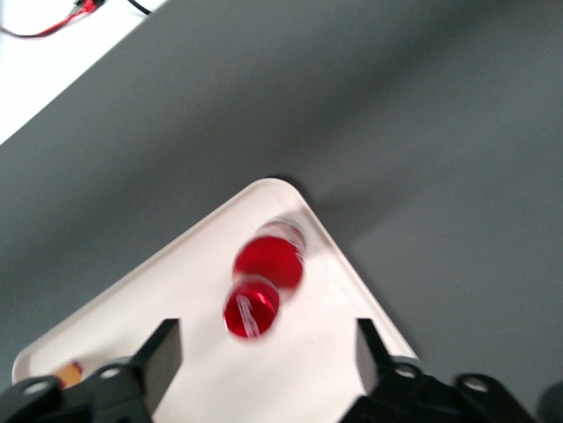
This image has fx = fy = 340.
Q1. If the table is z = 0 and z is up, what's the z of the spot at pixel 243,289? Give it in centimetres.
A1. 17.2 cm

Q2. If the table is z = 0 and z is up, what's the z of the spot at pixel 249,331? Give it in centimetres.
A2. 17.7 cm

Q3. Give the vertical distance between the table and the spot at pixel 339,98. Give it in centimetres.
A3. 0.0 cm

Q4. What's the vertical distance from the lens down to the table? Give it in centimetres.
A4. 33.8 cm

